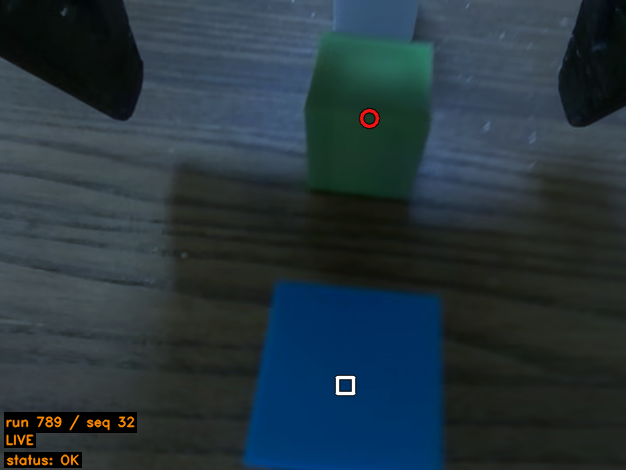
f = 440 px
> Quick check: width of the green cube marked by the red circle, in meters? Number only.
0.025
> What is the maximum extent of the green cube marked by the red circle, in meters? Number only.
0.035
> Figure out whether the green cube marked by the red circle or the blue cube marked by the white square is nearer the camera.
blue cube
